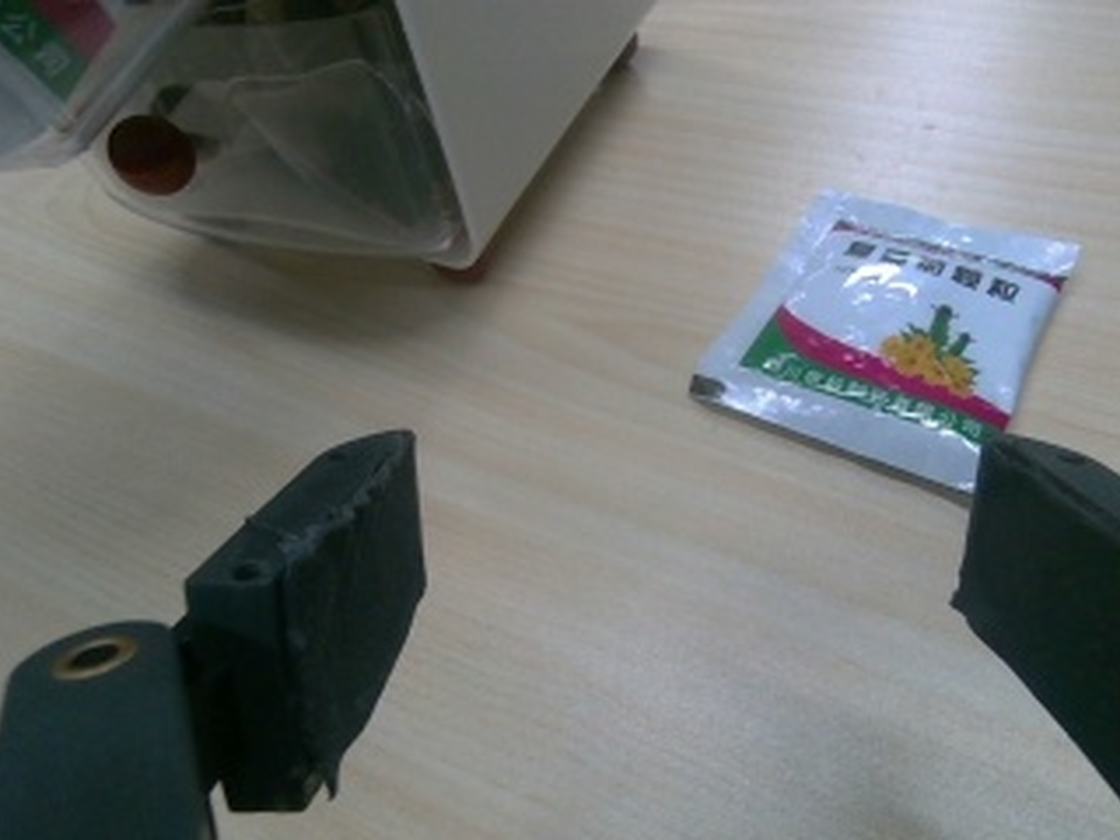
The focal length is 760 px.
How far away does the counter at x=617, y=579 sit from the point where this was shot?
15.7 centimeters
